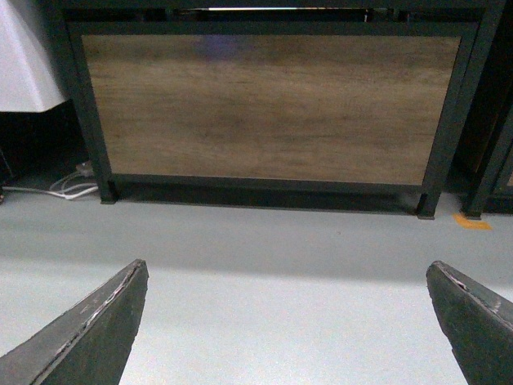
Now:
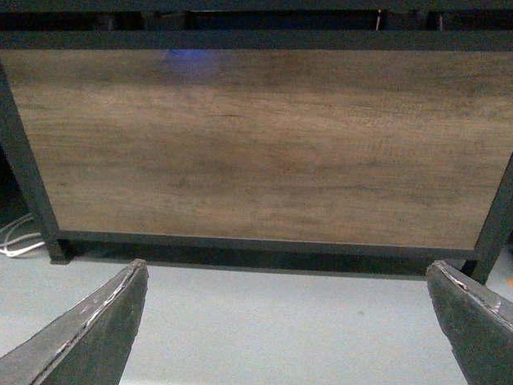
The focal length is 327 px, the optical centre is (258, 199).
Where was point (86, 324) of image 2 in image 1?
on the gripper
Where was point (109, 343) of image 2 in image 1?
on the gripper
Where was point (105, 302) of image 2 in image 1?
on the gripper
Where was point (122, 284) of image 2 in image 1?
on the gripper
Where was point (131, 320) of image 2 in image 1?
on the gripper
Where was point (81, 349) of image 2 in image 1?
on the gripper
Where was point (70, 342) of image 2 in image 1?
on the gripper
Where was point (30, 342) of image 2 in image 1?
on the gripper
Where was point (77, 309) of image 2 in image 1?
on the gripper
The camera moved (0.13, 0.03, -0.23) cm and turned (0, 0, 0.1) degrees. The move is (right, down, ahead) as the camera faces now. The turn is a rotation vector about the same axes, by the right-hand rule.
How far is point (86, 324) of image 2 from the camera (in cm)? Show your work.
In image 1: it moves with the camera, so can't triangulate
Depth ≈ 7.0 cm
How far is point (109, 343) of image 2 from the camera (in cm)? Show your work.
In image 1: it moves with the camera, so can't triangulate
Depth ≈ 7.9 cm
